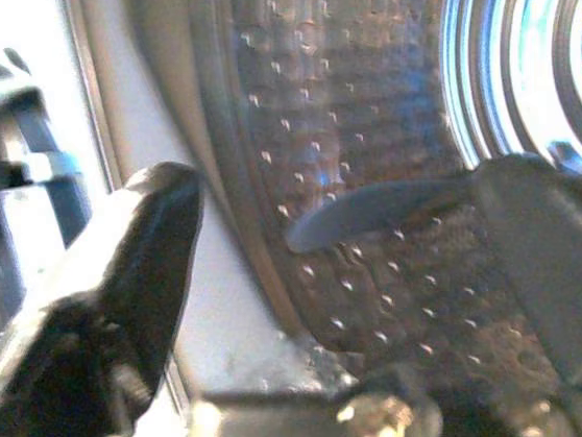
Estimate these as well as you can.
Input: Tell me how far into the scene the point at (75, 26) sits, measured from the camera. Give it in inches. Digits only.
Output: 8.9
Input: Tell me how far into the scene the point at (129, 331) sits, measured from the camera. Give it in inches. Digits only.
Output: 2.5
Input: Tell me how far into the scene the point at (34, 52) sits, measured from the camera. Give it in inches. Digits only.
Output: 9.3
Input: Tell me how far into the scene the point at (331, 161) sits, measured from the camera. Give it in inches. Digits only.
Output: 17.3
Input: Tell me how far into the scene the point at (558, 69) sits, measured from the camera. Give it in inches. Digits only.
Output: 19.9
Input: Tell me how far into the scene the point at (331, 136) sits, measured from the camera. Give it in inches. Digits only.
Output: 17.6
